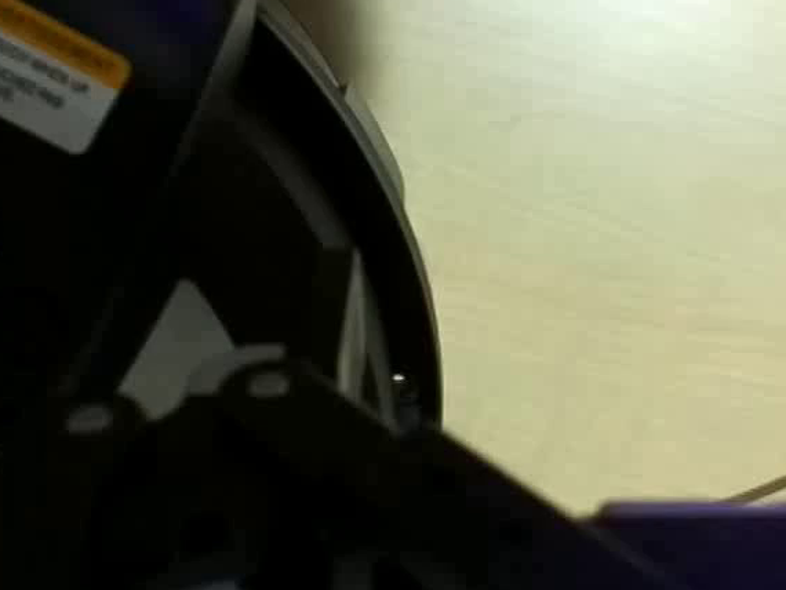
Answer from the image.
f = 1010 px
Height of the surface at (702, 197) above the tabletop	0.000 m
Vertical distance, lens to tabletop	0.461 m
